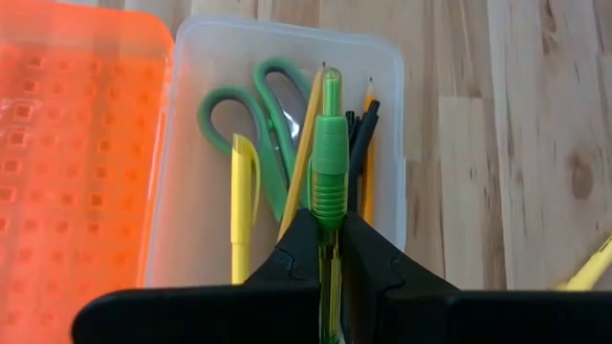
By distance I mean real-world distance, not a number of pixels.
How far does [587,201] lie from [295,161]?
217 mm

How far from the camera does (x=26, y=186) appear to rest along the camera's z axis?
18.2 centimetres

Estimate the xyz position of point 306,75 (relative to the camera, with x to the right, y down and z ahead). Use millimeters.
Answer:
(-1, -66, 204)

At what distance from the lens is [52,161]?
0.19 meters

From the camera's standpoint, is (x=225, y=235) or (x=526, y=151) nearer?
(x=225, y=235)

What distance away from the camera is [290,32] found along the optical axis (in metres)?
0.18

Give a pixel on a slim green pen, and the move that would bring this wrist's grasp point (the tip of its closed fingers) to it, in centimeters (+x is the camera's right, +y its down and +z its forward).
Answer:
[328,152], offset (-0.4, -2.6, -1.6)

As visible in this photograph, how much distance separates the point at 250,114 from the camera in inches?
7.72

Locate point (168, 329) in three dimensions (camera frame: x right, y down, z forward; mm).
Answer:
(-16, 18, 35)

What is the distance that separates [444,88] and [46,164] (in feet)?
0.88

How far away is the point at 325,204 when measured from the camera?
0.10 metres

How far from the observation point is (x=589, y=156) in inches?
9.05

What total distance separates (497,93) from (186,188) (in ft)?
0.76

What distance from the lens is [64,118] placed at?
0.627 ft

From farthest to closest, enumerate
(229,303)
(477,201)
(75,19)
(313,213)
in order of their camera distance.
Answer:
(477,201) > (75,19) > (313,213) > (229,303)

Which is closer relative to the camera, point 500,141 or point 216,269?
point 216,269

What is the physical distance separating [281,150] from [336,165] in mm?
103

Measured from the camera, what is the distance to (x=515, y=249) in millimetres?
213
